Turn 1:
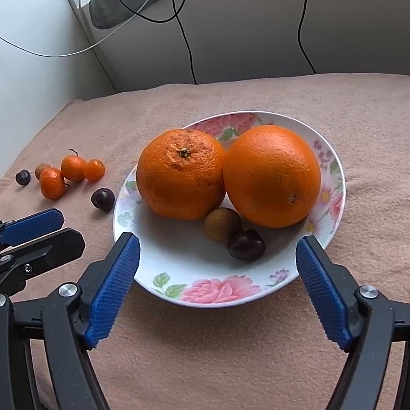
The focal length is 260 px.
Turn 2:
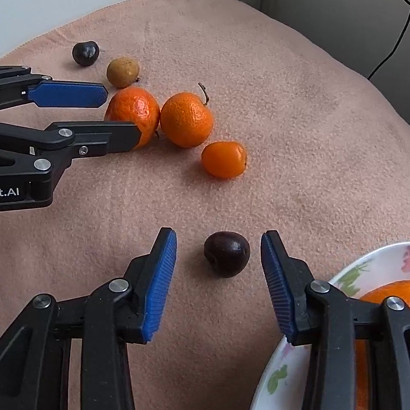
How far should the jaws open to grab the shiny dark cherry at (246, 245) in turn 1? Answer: About 2.2cm.
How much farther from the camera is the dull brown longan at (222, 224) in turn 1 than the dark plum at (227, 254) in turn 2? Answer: 5.0cm.
